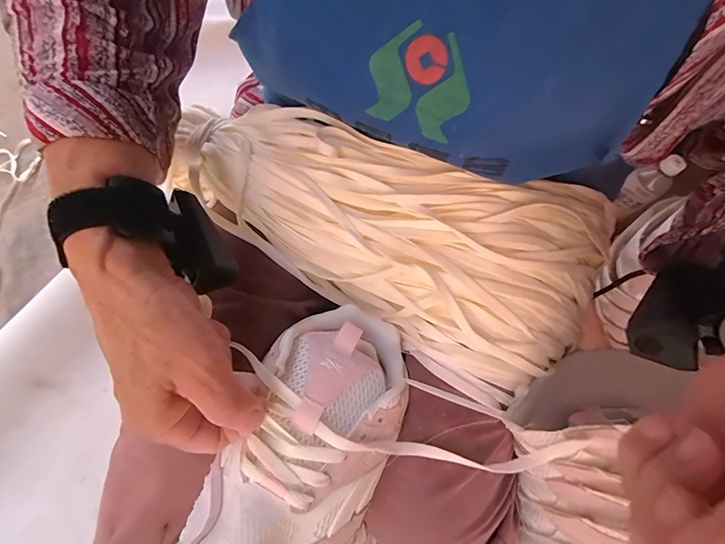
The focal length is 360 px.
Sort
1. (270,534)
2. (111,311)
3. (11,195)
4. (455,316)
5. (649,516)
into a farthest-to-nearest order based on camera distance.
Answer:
(11,195)
(455,316)
(270,534)
(111,311)
(649,516)

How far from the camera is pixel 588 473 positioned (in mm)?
227

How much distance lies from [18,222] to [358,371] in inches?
32.44

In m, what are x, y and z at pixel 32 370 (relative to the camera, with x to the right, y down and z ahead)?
(-0.508, 0.152, 0.559)

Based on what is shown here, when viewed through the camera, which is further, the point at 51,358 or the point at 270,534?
the point at 51,358

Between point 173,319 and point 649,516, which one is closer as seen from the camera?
point 649,516

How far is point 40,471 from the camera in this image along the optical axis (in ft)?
1.778

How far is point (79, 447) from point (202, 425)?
528 millimetres

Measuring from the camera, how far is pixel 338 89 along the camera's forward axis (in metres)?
0.240

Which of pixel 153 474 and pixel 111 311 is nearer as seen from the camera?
pixel 111 311

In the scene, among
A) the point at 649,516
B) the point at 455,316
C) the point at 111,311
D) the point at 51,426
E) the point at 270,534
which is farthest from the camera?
the point at 51,426

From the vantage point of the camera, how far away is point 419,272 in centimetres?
27.5

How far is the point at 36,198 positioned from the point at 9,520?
1.864ft

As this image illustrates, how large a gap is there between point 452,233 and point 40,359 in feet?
2.160

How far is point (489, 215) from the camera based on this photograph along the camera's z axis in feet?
0.896

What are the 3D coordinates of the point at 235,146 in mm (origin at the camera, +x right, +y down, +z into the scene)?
(-98, -97, 280)

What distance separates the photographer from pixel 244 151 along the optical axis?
0.275 meters

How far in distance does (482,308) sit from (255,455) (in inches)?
7.31

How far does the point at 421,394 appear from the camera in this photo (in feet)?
0.905

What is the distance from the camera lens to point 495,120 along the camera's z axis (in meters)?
0.213

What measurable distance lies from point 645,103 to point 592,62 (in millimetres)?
42

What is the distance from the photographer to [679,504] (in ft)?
0.381

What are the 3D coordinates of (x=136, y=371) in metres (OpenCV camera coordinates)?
(-0.107, 0.047, 0.173)
